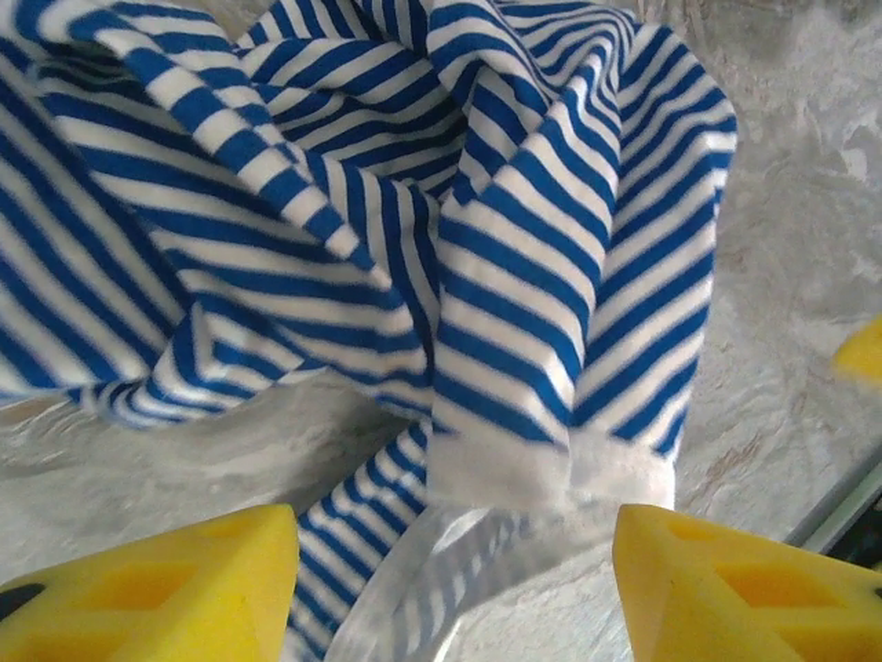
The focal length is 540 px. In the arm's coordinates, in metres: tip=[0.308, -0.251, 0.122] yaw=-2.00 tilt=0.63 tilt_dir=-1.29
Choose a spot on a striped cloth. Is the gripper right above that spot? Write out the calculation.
Striped cloth: at (448, 203)
Where the gripper would land: (307, 421)
Gap right in the picture ≈ 0.012 m
Gap up in the picture ≈ 0.061 m
Picture right, in the arm's axes = (cos(yaw), sin(yaw)) = (cos(-2.00), sin(-2.00)) = (-0.416, -0.909)
Picture up, in the arm's axes = (-sin(yaw), cos(yaw)) = (0.909, -0.416)
Move = gap right · picture right + gap up · picture up = 0.012 · (-0.416, -0.909) + 0.061 · (0.909, -0.416) = (0.050, -0.036) m
Goal = tip + move = (0.308, -0.251) + (0.050, -0.036) = (0.358, -0.287) m
Length of the move = √(0.050² + (-0.036)²) = 0.062 m
Lined up (within 0.02 m)? 0.062 ≥ 0.02, so no
